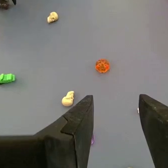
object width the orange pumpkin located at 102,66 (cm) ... 2.3
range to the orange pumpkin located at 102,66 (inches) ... 10.4
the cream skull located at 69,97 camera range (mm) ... 240
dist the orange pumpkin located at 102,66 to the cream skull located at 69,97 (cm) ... 7.5
